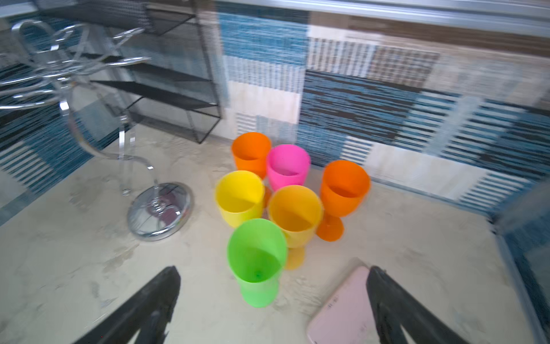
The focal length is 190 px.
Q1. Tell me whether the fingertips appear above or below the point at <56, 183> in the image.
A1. The fingertips appear below the point at <56, 183> in the image.

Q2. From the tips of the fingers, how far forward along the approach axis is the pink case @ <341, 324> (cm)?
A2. Still 12.2 cm.

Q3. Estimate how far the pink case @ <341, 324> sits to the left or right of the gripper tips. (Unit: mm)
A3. About 115 mm right.

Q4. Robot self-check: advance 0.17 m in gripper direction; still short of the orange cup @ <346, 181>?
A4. yes

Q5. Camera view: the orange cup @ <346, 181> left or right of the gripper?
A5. Right for the orange cup @ <346, 181>.

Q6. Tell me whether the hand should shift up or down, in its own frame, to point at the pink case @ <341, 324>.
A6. In the gripper's own frame, the vertical direction toward the pink case @ <341, 324> is down.

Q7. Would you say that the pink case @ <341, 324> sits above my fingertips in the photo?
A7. No.

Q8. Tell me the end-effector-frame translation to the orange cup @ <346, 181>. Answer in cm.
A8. It's 14.6 cm right, 10.1 cm down and 27.3 cm forward.

